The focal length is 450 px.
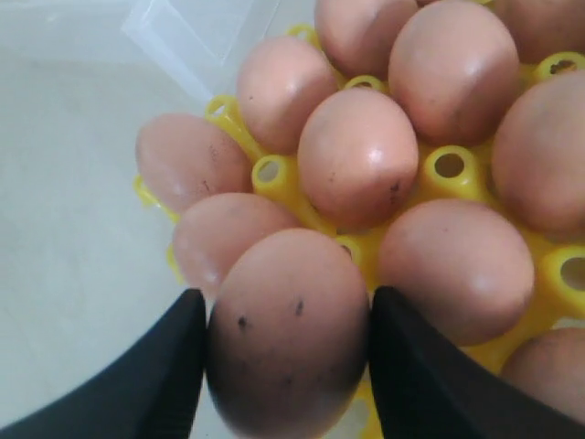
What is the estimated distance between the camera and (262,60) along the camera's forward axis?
0.586 feet

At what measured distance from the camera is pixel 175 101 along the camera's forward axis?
0.30 meters

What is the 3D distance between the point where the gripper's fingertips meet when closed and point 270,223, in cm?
4.5

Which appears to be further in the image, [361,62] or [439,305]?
[361,62]

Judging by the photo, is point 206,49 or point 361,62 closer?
point 361,62

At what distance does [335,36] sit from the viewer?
7.00 inches

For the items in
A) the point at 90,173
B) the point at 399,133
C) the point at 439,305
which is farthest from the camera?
the point at 90,173

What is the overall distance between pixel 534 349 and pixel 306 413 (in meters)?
0.07

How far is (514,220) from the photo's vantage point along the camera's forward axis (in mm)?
144

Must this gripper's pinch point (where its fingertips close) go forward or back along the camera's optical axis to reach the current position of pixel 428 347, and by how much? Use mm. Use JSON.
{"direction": "back", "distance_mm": 35}

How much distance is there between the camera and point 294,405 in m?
0.10

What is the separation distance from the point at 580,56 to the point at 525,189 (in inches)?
2.16

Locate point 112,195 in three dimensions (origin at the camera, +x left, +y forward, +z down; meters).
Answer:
(0.112, 0.284, -0.003)

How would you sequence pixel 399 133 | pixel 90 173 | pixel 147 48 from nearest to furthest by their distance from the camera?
pixel 399 133 < pixel 147 48 < pixel 90 173

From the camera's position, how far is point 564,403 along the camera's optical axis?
10.8 cm

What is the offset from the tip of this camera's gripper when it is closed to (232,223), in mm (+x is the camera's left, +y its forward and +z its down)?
(19, 34, -24)

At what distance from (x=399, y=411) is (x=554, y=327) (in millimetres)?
62

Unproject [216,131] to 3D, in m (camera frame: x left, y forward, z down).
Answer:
(0.032, 0.195, -0.030)

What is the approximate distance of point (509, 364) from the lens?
123 millimetres

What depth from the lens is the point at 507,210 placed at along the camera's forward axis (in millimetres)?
146

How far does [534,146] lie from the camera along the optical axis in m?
0.13

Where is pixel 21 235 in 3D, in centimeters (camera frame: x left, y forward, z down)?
(17.8, 30.1, 2.4)

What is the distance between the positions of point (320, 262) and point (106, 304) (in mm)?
184

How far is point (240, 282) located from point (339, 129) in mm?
63

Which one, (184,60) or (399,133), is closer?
(399,133)

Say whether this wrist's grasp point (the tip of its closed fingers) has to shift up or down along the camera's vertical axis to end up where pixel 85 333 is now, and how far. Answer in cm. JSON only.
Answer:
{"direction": "down", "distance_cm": 4.1}

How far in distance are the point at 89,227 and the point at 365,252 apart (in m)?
0.20
